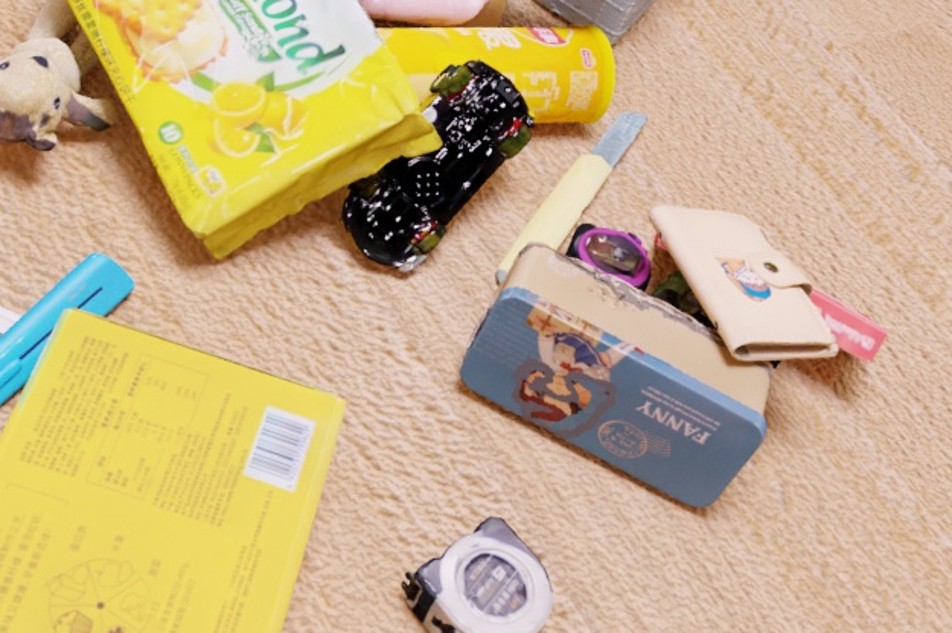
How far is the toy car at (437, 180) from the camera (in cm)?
89.5
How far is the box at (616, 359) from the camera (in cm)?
81.5
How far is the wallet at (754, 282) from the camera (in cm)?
83.8
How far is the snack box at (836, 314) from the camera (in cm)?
91.4
